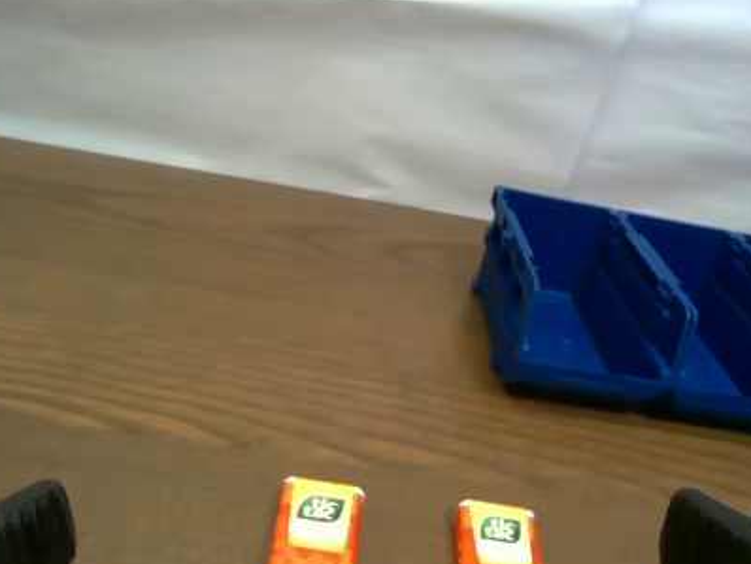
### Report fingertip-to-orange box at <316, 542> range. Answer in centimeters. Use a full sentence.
From the end effector fingertips to the orange box at <316, 542> it is 19 cm.

